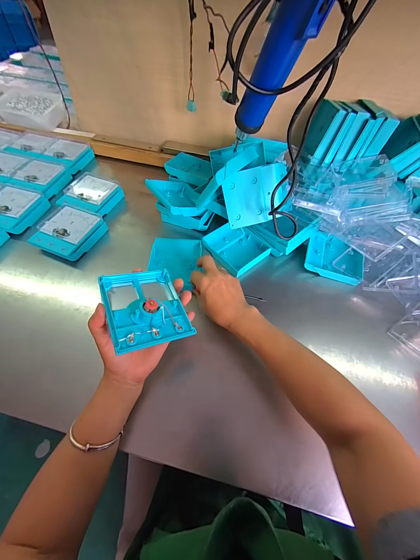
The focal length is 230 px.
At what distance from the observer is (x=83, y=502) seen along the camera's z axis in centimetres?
26.4

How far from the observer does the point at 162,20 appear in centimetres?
48.7

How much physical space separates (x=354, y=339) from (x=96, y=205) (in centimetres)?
59.3

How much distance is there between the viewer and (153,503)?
0.42 m

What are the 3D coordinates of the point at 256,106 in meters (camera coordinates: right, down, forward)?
(0.062, -0.232, 0.310)

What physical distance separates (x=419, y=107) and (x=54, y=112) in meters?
0.91

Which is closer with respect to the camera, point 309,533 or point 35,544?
point 35,544

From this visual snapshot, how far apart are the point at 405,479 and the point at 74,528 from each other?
0.34 metres

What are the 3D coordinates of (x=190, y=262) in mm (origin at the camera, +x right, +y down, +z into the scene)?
(-41, -36, 487)

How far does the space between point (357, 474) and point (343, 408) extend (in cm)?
5.6

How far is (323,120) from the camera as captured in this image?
1.659 feet

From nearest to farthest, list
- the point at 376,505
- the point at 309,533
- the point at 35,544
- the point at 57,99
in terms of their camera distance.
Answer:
the point at 376,505 < the point at 35,544 < the point at 309,533 < the point at 57,99

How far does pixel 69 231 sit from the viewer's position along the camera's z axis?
0.48 metres

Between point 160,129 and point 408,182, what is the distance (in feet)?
1.96

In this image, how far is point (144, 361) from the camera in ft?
1.04

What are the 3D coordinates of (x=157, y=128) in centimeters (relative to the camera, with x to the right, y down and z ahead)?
(-14.4, -42.0, 64.1)

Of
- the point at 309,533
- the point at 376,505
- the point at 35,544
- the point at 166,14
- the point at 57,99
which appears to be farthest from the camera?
the point at 57,99

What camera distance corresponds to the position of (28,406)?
0.35 meters

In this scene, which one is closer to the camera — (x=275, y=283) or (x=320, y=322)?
(x=320, y=322)

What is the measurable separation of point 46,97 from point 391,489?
1.09 metres

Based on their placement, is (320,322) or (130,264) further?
(130,264)

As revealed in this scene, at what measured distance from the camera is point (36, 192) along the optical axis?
21.48 inches

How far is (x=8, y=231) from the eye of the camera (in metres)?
0.49
